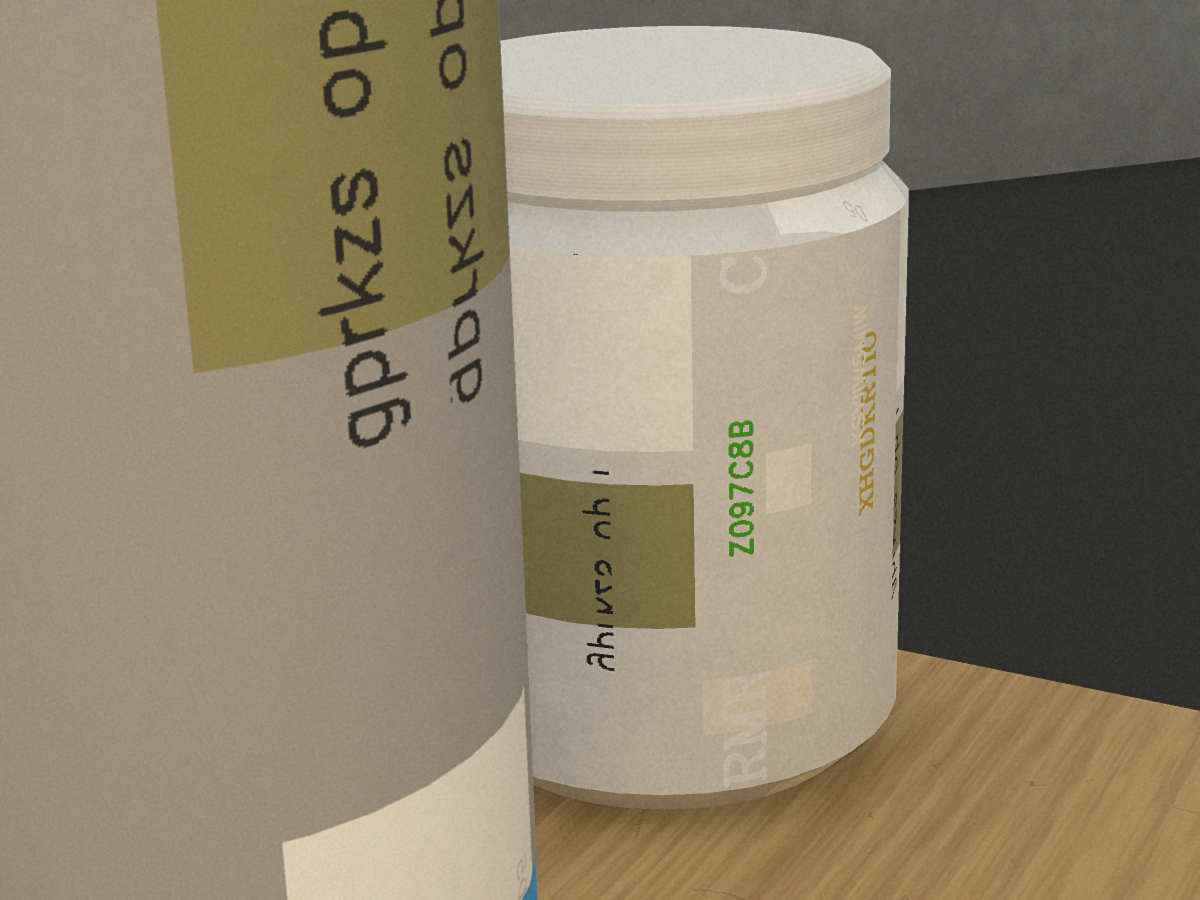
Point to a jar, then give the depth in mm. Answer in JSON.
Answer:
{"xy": [705, 405], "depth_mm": 282}

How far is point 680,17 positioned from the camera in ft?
12.313

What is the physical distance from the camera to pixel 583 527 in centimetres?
29.0

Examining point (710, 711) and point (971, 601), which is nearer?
point (710, 711)

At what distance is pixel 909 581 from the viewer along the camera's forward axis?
227.0 cm

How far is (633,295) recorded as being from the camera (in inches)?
10.88

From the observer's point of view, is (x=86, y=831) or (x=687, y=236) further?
(x=687, y=236)

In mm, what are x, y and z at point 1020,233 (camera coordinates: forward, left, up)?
(3691, -760, 391)

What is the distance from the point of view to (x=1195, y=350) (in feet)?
9.911

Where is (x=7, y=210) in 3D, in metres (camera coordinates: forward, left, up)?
(0.161, 0.047, 0.019)

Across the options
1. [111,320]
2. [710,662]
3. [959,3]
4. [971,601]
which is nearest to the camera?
[111,320]

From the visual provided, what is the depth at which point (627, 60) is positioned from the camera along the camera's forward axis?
303 millimetres

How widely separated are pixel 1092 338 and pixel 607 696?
114.03 inches

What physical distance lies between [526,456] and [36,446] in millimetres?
128

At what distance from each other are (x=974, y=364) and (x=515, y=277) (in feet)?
9.073

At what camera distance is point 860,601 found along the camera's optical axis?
0.306m

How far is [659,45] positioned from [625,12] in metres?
3.478

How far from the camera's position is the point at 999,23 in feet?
13.055
